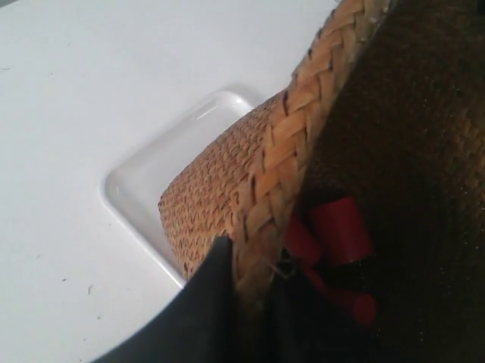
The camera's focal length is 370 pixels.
how far forward along the gripper's axis is the tray seen at column 144, row 181 relative to the finger tips
Answer in cm. around 23.4 centimetres
how far left or right do the fingers have to go to be in line with the tray seen at column 144, row 181
Answer in cm. left by 9.3 centimetres
